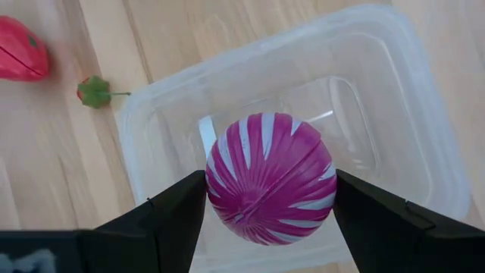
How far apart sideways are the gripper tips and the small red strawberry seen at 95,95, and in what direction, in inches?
left: 5.3 in
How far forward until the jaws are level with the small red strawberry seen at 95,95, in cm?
approximately 10.8 cm
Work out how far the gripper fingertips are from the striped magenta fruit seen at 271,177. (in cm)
approximately 2.3 cm
